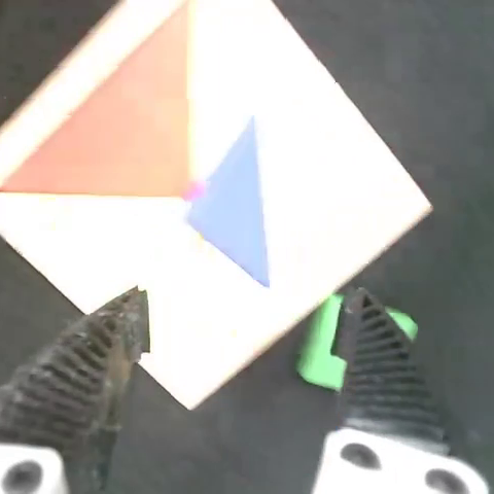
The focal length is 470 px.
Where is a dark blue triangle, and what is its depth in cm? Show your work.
Pixel: (235, 201)
Endpoints: (190, 208), (261, 201)
Apparent span = √((261 − 190)² + (208 − 201)²) = 71 px
Actual span ≈ 2.7 cm
Distance = focal length × actual span ÷ apparent span = 470 × 2.7 ÷ 71 = 17.9 cm
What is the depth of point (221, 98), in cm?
16.5
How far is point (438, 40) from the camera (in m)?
0.169
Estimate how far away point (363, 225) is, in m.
0.179
